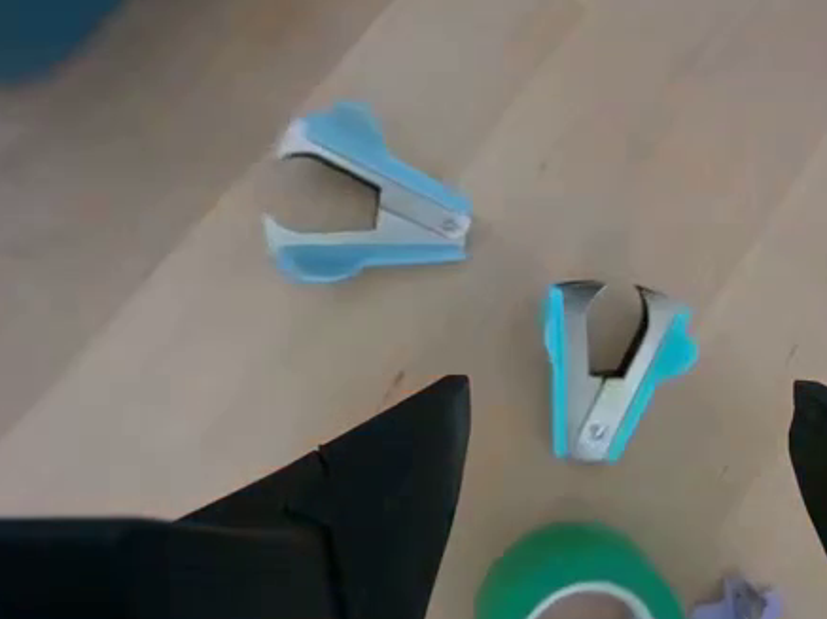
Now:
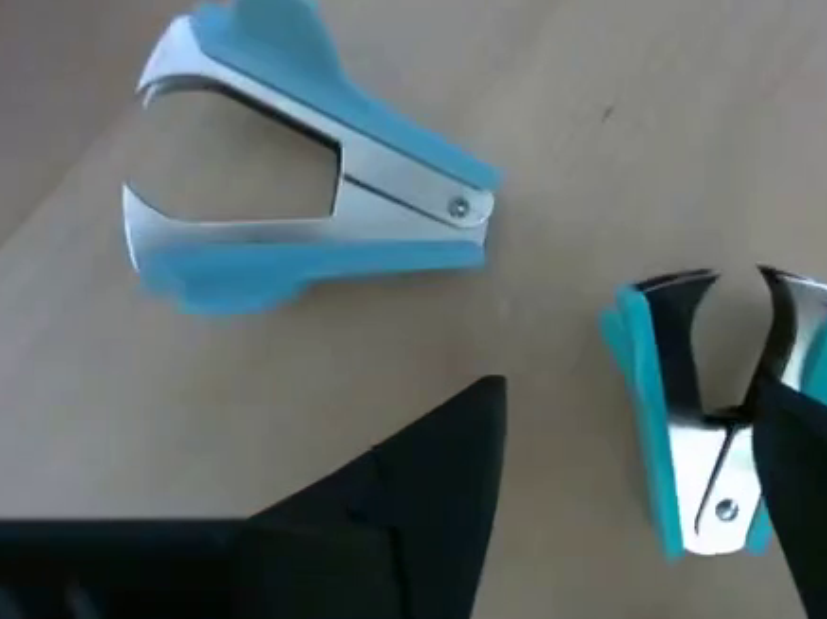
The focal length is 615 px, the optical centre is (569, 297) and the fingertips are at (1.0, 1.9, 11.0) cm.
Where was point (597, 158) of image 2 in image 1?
[538, 195]
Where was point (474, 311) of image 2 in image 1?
[458, 289]
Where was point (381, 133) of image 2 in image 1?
[404, 182]
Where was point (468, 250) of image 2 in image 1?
[454, 251]
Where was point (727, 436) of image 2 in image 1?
[601, 385]
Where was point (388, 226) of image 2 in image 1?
[408, 235]
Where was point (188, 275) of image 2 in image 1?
[300, 262]
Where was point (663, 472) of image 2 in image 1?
[559, 406]
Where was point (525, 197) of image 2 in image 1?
[492, 219]
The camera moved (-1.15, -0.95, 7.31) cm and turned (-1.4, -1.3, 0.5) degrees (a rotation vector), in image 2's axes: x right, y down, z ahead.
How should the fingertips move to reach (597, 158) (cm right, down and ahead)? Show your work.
Match in image 1: (538, 195)
Lens distortion: small
Corrected for the turn = (538, 195) rotated by (1.4, 1.3, -0.5) degrees = (551, 180)
Shift in x = 551 - 597 = -46 px
Pixels from centre = 551 - 569 = -18 px
Depth = (focal length * move right - pixels from centre * move ahead) / shift = (615 * (-1.15) - (-18) * 7.31) / (-46) = (-707.25 - (-131.58)) / (-46) = -575.67 / (-46) = 12.5 cm
Right of the camera = (x - centre x) * depth / focal length = (597 - 569) * 12.5 / 615 = 0.6 cm
Down from the camera = (y - centre y) * depth / focal length = (158 - 297) * 12.5 / 615 = -2.8 cm
From the fingertips = (right, down, depth) - fingertips = (0.6, -2.8, 12.5) - (1.0, 1.9, 11.0) = (-0.4, -4.7, 1.5) cm
Between the fingers? no
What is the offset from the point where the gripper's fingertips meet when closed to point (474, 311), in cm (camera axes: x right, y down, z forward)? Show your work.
Match in image 1: (458, 289)
Lens distortion: small
Corrected for the turn = (458, 289) rotated by (1.4, 1.3, -0.5) degrees = (472, 275)
Shift in y = 275 - 311 = -36 px
Pixels from centre = 275 - 297 = -22 px
Depth = (focal length * move down - pixels from centre * move ahead) / shift = (615 * (-0.95) - (-22) * 7.31) / (-36) = (-584.25 - (-160.82)) / (-36) = -423.43 / (-36) = 11.8 cm
Right of the camera = (x - centre x) * depth / focal length = (474 - 569) * 11.8 / 615 = -1.8 cm
Down from the camera = (y - centre y) * depth / focal length = (311 - 297) * 11.8 / 615 = 0.3 cm
From the fingertips = (right, down, depth) - fingertips = (-1.8, 0.3, 11.8) - (1.0, 1.9, 11.0) = (-2.8, -1.6, 0.8) cm
Between the fingers? maybe
